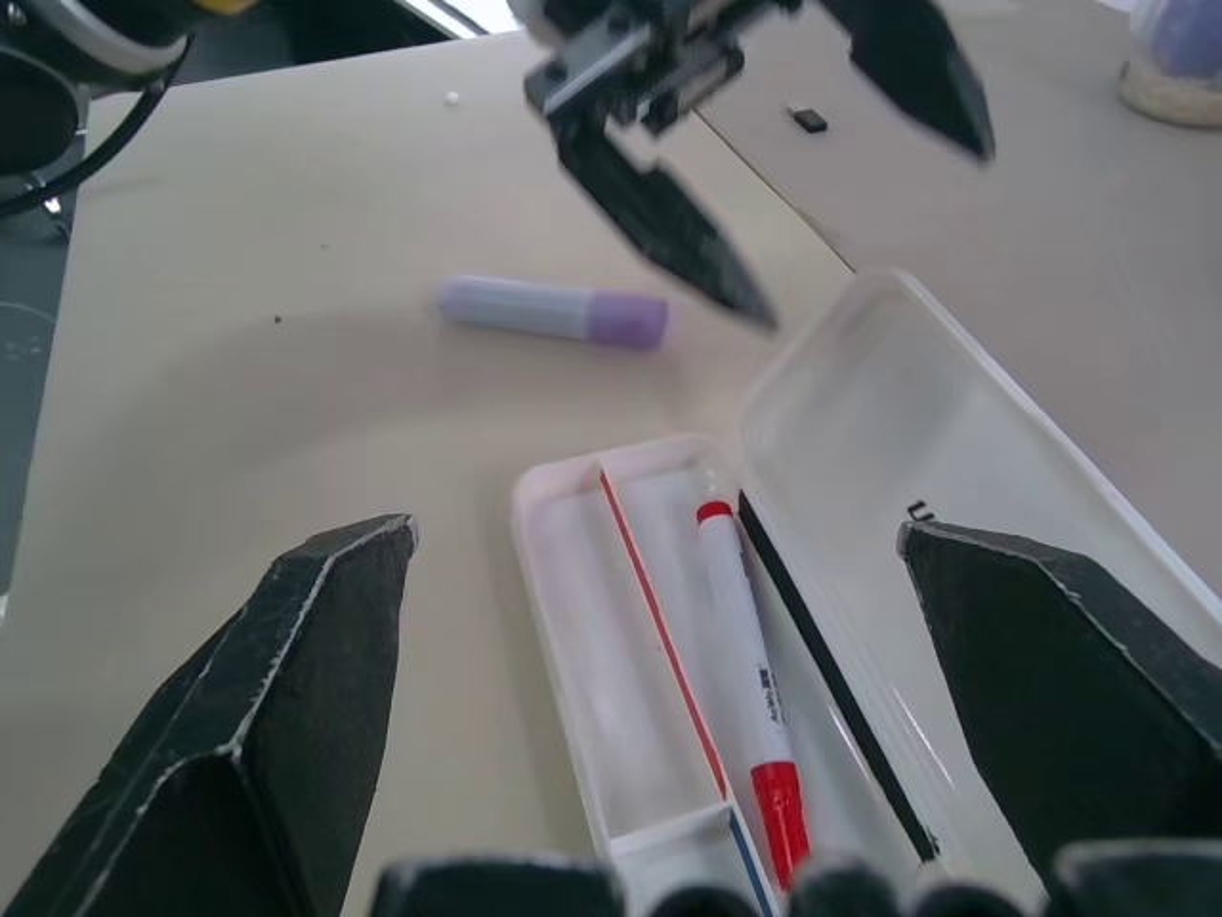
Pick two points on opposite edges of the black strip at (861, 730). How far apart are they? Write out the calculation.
Physical span: about 12.4 cm
Edge pixels: (739, 507), (932, 858)
Span in the image = sqrt((932 - 739)^2 + (858 - 507)^2) = 401 px
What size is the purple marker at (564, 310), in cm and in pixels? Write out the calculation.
Physical span: about 11.2 cm
Edge pixels: (441, 292), (665, 326)
Span in the image = sqrt((665 - 441)^2 + (326 - 292)^2) = 227 px
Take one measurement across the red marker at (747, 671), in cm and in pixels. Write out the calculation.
Physical span: about 11.9 cm
Edge pixels: (706, 505), (796, 864)
Span in the image = sqrt((796 - 706)^2 + (864 - 505)^2) = 370 px
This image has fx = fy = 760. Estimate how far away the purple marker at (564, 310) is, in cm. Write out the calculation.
Distance from the camera = focal length * physical span / span in the image = 760 * 11.2 / 227 = 37.5 cm
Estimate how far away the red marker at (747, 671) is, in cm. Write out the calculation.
Distance from the camera = focal length * physical span / span in the image = 760 * 11.9 / 370 = 24.4 cm
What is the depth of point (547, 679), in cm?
25.0
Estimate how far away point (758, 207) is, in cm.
43.9
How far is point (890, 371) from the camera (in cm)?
24.9
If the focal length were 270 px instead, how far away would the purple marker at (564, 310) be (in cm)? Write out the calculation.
Distance from the camera = focal length * physical span / span in the image = 270 * 11.2 / 227 = 13.3 cm
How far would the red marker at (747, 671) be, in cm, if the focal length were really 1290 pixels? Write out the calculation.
Distance from the camera = focal length * physical span / span in the image = 1290 * 11.9 / 370 = 41.5 cm
